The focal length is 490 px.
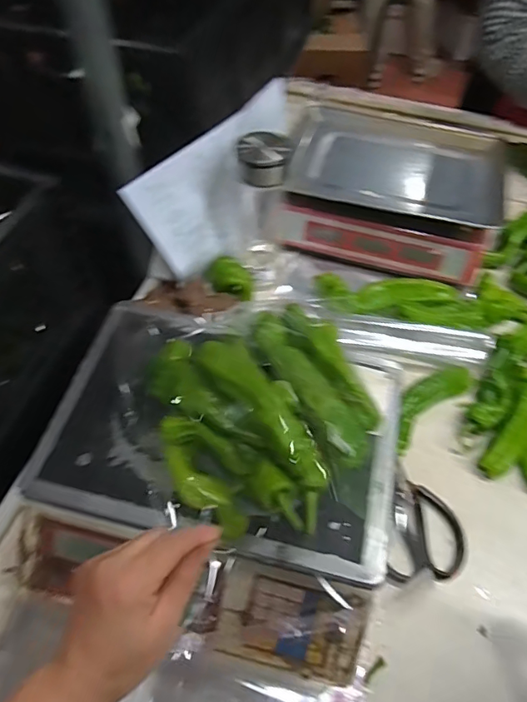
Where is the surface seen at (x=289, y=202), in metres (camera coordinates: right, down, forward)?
(0.039, -0.221, 0.722)

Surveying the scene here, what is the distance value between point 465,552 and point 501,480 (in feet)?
0.337

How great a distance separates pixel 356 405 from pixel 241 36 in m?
0.637

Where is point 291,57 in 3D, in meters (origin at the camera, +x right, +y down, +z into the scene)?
(0.061, -0.625, 1.027)

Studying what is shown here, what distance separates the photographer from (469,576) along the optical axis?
0.518 meters

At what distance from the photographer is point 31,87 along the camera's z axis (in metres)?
0.853

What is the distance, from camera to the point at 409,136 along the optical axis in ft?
2.588

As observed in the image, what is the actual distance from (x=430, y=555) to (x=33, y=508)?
1.340 feet

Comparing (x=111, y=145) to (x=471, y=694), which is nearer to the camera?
(x=471, y=694)

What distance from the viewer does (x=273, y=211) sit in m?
0.723

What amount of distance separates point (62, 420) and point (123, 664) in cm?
25.9

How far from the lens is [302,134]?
798 millimetres

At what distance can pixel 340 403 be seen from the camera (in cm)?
44.8

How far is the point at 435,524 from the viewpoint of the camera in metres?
0.546

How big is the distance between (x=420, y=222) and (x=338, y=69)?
160.6 centimetres

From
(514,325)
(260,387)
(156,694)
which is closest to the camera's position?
(260,387)

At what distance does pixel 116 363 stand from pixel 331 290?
1.100ft

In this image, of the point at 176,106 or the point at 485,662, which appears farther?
the point at 176,106

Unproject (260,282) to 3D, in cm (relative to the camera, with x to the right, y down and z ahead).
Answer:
(-0.5, -10.4, 73.7)

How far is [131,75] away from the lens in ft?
2.154

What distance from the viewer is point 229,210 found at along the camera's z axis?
26.49 inches

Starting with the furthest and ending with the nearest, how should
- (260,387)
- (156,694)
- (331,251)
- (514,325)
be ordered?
(331,251)
(514,325)
(156,694)
(260,387)

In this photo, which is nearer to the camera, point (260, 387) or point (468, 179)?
point (260, 387)
